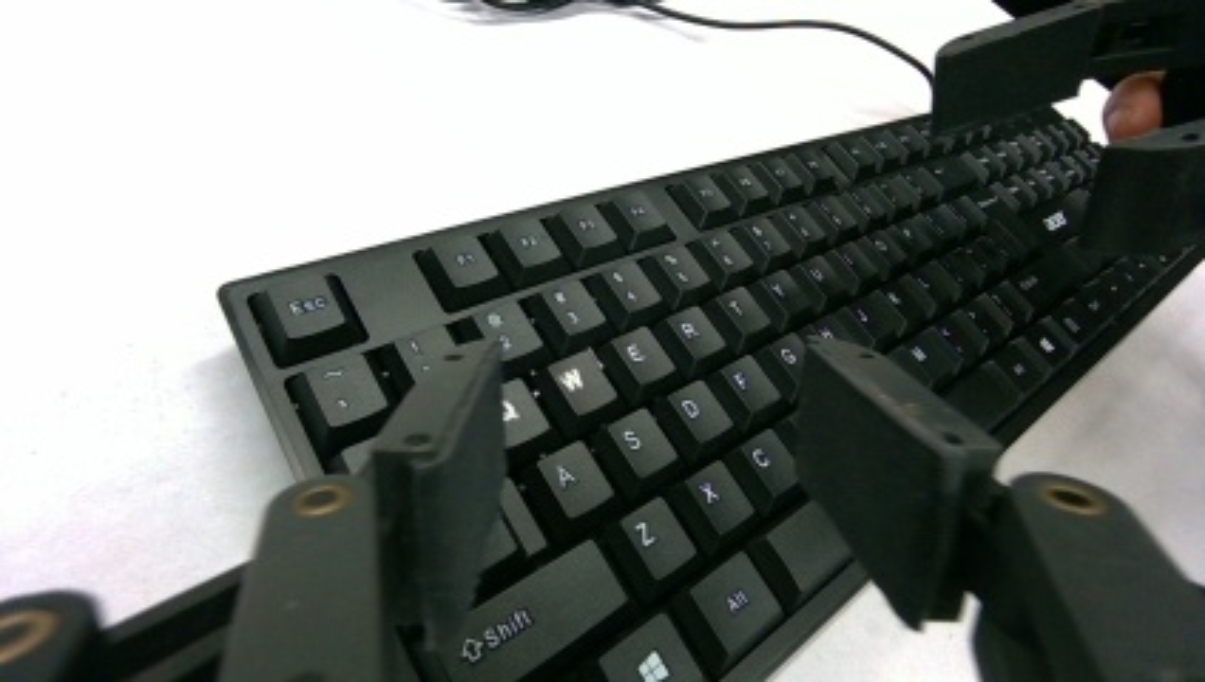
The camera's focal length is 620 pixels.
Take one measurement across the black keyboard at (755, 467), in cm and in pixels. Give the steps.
True span ≈ 13.6 cm
Opposite edges: (684, 174), (798, 643)
Apparent span = √((798 − 684)² + (643 − 174)²) = 483 px
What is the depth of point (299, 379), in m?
0.125
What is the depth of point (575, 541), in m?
0.129
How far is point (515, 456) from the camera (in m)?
0.132
